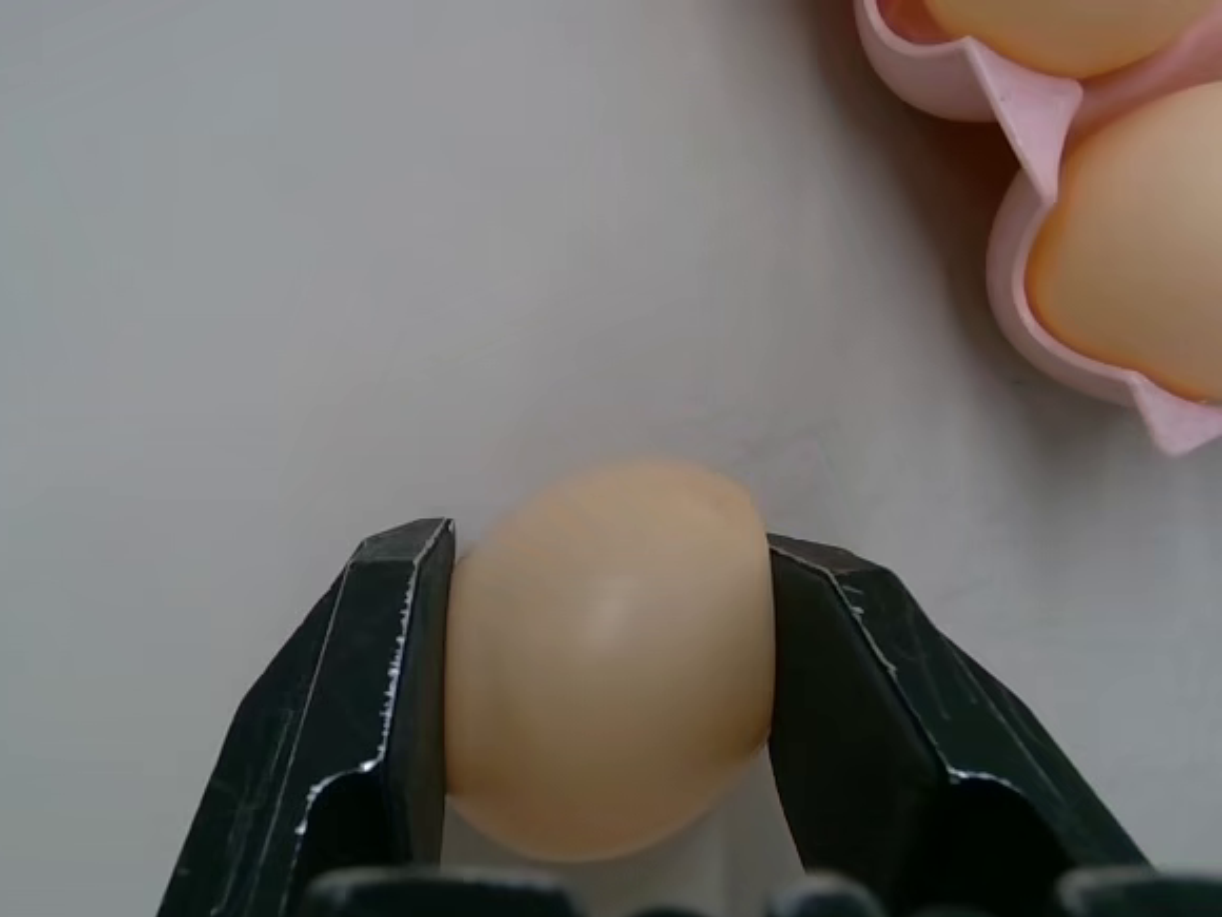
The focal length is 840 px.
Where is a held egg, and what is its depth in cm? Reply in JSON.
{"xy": [607, 656], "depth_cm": 7.7}
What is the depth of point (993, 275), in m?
0.117
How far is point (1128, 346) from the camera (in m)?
0.104
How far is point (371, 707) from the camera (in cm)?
6.3
